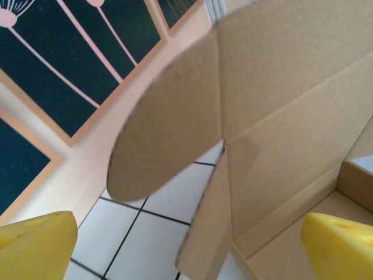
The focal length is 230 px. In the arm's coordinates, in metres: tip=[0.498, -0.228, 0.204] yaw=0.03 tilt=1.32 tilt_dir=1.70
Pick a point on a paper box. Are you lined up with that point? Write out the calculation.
Paper box: at (280, 117)
Going straight down, the gripper lands at: (188, 225)
Error right in the picture ~ 0.048 m
Error up in the picture ~ 0.037 m
Picture right, in the arm's axes = (cos(yaw), sin(yaw)) = (cos(0.03), sin(0.03)) = (1.000, 0.030)
Picture up, in the arm's axes = (-sin(yaw), cos(yaw)) = (-0.030, 1.000)
Move = error right * picture right + error up * picture up = 0.048 * (1.000, 0.030) + 0.037 * (-0.030, 1.000) = (0.047, 0.038) m
New position = tip + move = (0.498, -0.228) + (0.047, 0.038) = (0.545, -0.190) m
Length of the move = sqrt(0.047**2 + 0.038**2) = 0.060 m
Lined up (within 0.02 m)? 0.060 >= 0.02, so no
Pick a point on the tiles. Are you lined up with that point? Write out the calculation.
Tiles: at (169, 201)
Going straight down, the gripper lands at: (188, 225)
Error right in the picture ~ -0.104 m
Error up in the picture ~ 0.151 m
Picture right, in the arm's axes = (cos(yaw), sin(yaw)) = (cos(0.03), sin(0.03)) = (1.000, 0.030)
Picture up, in the arm's axes = (-sin(yaw), cos(yaw)) = (-0.030, 1.000)
Move = error right * picture right + error up * picture up = -0.104 * (1.000, 0.030) + 0.151 * (-0.030, 1.000) = (-0.109, 0.148) m
New position = tip + move = (0.498, -0.228) + (-0.109, 0.148) = (0.389, -0.080) m
Length of the move = sqrt((-0.109)**2 + 0.148**2) = 0.184 m
Lined up (within 0.02 m)? 0.184 >= 0.02, so no
